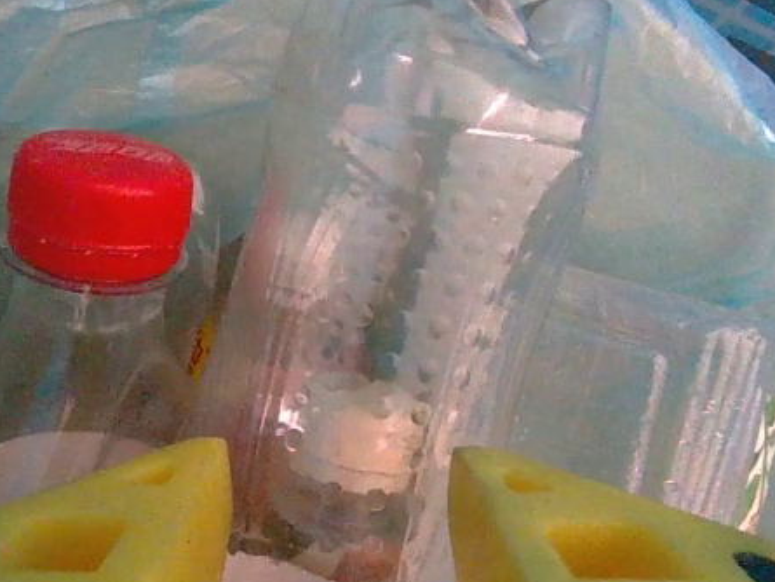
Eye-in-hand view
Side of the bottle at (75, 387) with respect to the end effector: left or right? Left
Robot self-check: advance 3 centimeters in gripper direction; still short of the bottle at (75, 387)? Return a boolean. False
